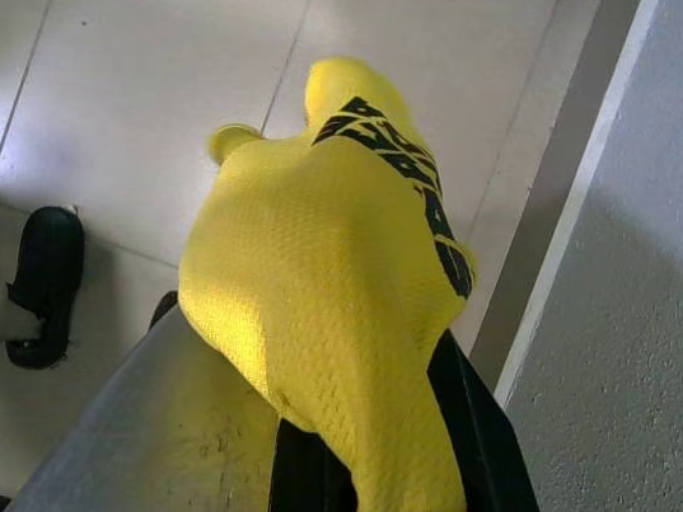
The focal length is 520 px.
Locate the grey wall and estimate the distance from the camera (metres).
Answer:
(651, 327), 0.410 metres

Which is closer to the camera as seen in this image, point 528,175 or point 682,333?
point 682,333

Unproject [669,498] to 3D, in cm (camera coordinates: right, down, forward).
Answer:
(21.1, 15.7, 34.4)

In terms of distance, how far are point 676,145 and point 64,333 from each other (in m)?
0.663

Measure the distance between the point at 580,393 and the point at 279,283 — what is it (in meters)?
0.463

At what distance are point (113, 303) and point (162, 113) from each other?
0.234m

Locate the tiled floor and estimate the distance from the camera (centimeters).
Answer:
[131, 85], 58.3 centimeters

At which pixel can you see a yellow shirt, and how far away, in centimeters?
[327, 289], 6.6 centimeters

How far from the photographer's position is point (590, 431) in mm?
434

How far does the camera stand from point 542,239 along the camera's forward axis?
23.22 inches

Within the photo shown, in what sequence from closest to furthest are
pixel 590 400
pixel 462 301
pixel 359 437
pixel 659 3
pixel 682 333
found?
1. pixel 359 437
2. pixel 462 301
3. pixel 682 333
4. pixel 590 400
5. pixel 659 3

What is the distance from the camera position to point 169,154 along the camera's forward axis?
59.6 centimetres

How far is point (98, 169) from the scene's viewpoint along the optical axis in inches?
23.34

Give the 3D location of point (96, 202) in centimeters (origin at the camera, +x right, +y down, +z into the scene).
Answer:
(-29.3, -6.4, 59.7)

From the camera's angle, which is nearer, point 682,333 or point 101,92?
point 682,333

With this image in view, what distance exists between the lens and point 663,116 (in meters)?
0.479

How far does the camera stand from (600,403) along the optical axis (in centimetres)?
43.4

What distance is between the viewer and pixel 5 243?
23.38 inches

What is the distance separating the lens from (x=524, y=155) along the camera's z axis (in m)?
0.628

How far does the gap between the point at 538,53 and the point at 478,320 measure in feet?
1.088
